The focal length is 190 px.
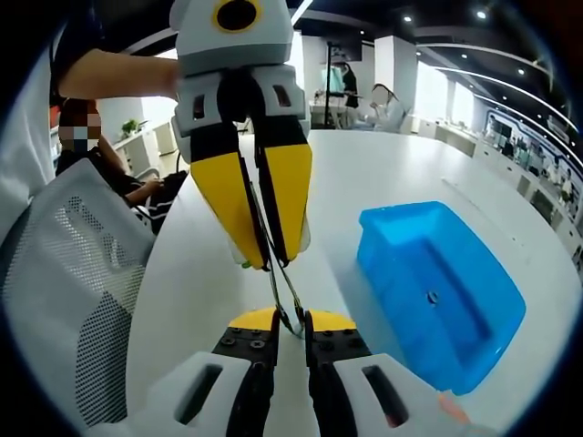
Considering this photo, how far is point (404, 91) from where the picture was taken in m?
2.792

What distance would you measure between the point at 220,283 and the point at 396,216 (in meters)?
0.180

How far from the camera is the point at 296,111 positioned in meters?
0.088

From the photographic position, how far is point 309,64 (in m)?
2.993

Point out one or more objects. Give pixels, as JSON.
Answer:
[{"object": "tweezers", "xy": [274, 285]}]

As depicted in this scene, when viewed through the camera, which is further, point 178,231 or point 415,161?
point 415,161

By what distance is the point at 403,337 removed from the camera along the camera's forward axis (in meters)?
0.109

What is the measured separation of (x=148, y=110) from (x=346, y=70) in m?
3.992

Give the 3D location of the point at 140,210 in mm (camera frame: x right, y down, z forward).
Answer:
(-525, -43, 511)

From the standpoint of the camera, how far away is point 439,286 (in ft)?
0.480

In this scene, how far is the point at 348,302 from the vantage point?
5.84 inches

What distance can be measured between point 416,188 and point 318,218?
226 millimetres

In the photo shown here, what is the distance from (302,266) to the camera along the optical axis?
0.596 ft

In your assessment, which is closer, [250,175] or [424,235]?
[424,235]

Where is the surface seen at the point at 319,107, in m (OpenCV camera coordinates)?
(0.283, -1.254, 1.813)

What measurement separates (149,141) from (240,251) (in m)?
3.512

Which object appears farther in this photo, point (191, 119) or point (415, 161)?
point (415, 161)

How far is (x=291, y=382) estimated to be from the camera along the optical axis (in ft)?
0.320
